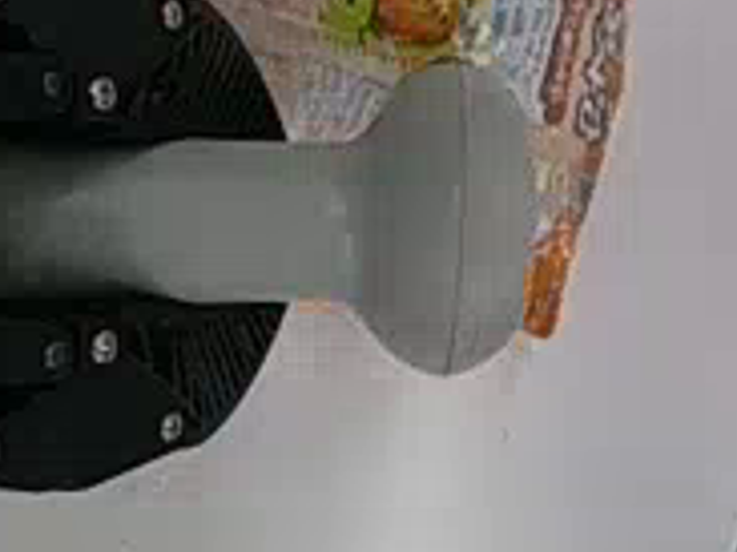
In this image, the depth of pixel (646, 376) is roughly 45.5 cm.
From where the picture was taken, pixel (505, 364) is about 40.7 cm away.
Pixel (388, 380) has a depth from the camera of 38.1 cm.
